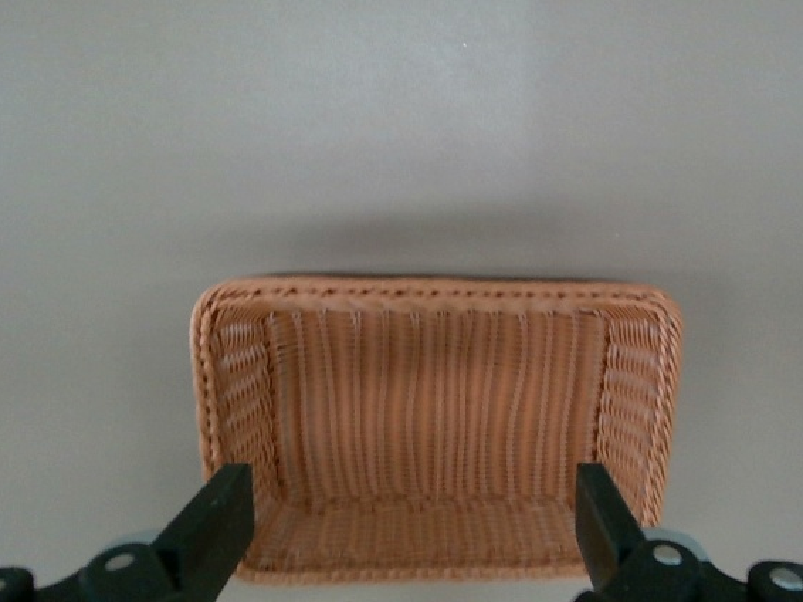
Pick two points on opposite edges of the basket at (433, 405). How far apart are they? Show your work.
True span ≈ 34.3 cm
Opposite edges: (199, 429), (671, 429)
Span in pixels = 671 - 199 = 472 px
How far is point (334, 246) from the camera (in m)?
0.420
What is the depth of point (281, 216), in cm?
41.3
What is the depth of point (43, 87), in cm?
38.2
